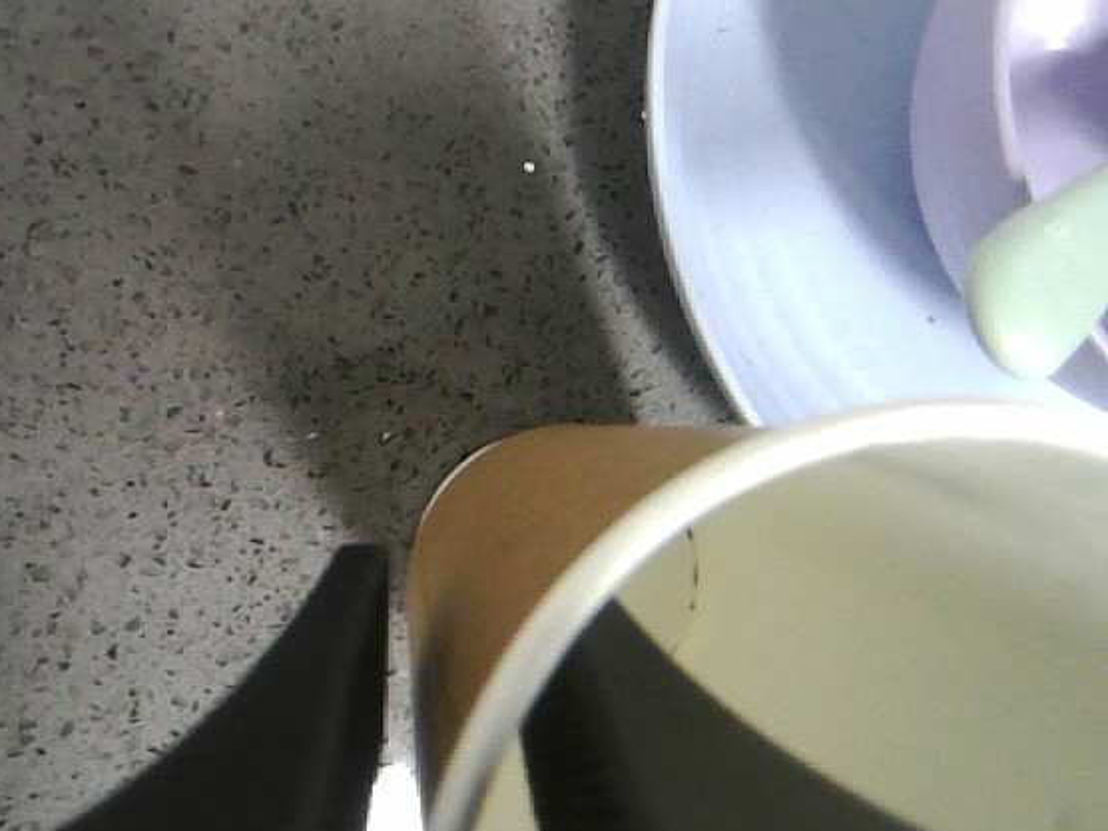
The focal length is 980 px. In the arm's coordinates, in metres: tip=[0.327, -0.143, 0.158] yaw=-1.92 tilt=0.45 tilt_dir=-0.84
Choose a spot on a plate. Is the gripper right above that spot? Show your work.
Plate: pixel (822, 303)
Where the gripper would land: (453, 601)
Error right in the image: about 0.094 m
Error up in the image: about 0.043 m
Image right, in the arm's axes = (cos(yaw), sin(yaw)) = (cos(-1.92), sin(-1.92)) = (-0.342, -0.940)
Image up, in the arm's axes = (-sin(yaw), cos(yaw)) = (0.940, -0.342)
Move = error right * image right + error up * image up = 0.094 * (-0.342, -0.940) + 0.043 * (0.940, -0.342) = (0.008, -0.103) m
Goal = tip + move = (0.327, -0.143) + (0.008, -0.103) = (0.335, -0.246) m
Distance to move = sqrt(0.008^2 + (-0.103)^2) = 0.103 m
Lined up (within 0.02 m)? 0.103 >= 0.02, so no
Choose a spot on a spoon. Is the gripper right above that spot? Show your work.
Spoon: pixel (1039, 270)
Where the gripper would land: (453, 601)
Error right in the image: about 0.090 m
Error up in the image: about 0.043 m
Image right, in the arm's axes = (cos(yaw), sin(yaw)) = (cos(-1.92), sin(-1.92)) = (-0.342, -0.940)
Image up, in the arm's axes = (-sin(yaw), cos(yaw)) = (0.940, -0.342)
Move = error right * image right + error up * image up = 0.090 * (-0.342, -0.940) + 0.043 * (0.940, -0.342) = (0.010, -0.099) m
Goal = tip + move = (0.327, -0.143) + (0.010, -0.099) = (0.337, -0.242) m
Distance to move = sqrt(0.010^2 + (-0.099)^2) = 0.100 m
Lined up (within 0.02 m)? 0.100 >= 0.02, so no
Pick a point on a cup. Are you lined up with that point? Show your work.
Cup: pixel (879, 582)
Where the gripper would land: (453, 601)
Error right in the image: about 0.060 m
Error up in the image: about -0.001 m
Image right, in the arm's axes = (cos(yaw), sin(yaw)) = (cos(-1.92), sin(-1.92)) = (-0.342, -0.940)
Image up, in the arm's axes = (-sin(yaw), cos(yaw)) = (0.940, -0.342)
Move = error right * image right + error up * image up = 0.060 * (-0.342, -0.940) + (-0.001) * (0.940, -0.342) = (-0.021, -0.056) m
Goal = tip + move = (0.327, -0.143) + (-0.021, -0.056) = (0.306, -0.199) m
Distance to move = sqrt((-0.021)^2 + (-0.056)^2) = 0.060 m
Lined up (within 0.02 m)? 0.060 >= 0.02, so no
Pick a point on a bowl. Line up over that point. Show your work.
Bowl: pixel (1009, 110)
Where the gripper would land: (453, 601)
Error right in the image: about 0.105 m
Error up in the image: about 0.073 m
Image right, in the arm's axes = (cos(yaw), sin(yaw)) = (cos(-1.92), sin(-1.92)) = (-0.342, -0.940)
Image up, in the arm's axes = (-sin(yaw), cos(yaw)) = (0.940, -0.342)
Move = error right * image right + error up * image up = 0.105 * (-0.342, -0.940) + 0.073 * (0.940, -0.342) = (0.033, -0.124) m
Goal = tip + move = (0.327, -0.143) + (0.033, -0.124) = (0.360, -0.267) m
Distance to move = sqrt(0.033^2 + (-0.124)^2) = 0.128 m
Lined up before the move (within 0.02 m)? 0.128 >= 0.02, so no
